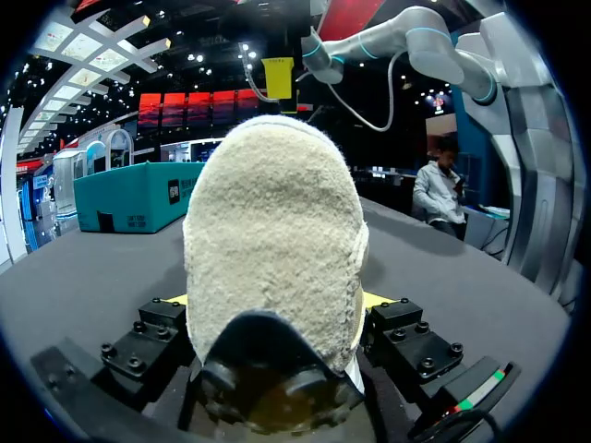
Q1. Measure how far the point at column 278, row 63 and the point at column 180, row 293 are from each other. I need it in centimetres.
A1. roughly 22.5 centimetres

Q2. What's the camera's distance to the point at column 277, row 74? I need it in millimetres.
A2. roughly 127 millimetres

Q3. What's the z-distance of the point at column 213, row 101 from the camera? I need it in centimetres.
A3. roughly 399.7 centimetres

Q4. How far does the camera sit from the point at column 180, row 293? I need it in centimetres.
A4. roughly 16.3 centimetres

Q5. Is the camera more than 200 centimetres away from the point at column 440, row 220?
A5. no

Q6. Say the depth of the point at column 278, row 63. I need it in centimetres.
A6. roughly 11.8 centimetres

